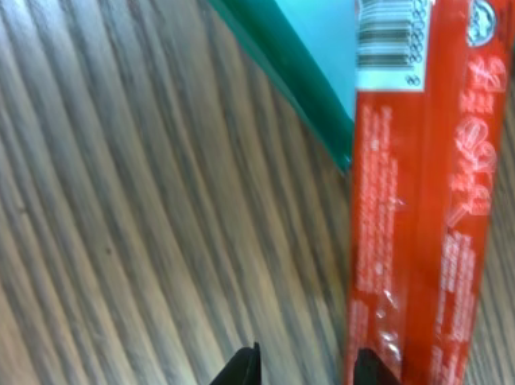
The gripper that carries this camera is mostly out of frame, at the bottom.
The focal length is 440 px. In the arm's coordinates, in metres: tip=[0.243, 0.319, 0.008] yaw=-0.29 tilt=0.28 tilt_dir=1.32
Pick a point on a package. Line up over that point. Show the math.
Package: at (436, 47)
Spot straight below the gripper: (307, 331)
Offset right in the picture ≈ 0.022 m
Offset up in the picture ≈ 0.065 m
Picture right, in the arm's axes = (cos(yaw), sin(yaw)) = (cos(-0.29), sin(-0.29)) = (0.958, -0.286)
Picture up, in the arm's axes = (-sin(yaw), cos(yaw)) = (0.286, 0.958)
Move = offset right × picture right + offset up × picture up = 0.022 × (0.958, -0.286) + 0.065 × (0.286, 0.958) = (0.040, 0.056) m
Goal = tip + move = (0.243, 0.319) + (0.040, 0.056) = (0.283, 0.375) m
Length of the move = √(0.040² + 0.056²) = 0.069 m
Lined up already (within 0.02 m)? 0.069 ≥ 0.02, so no
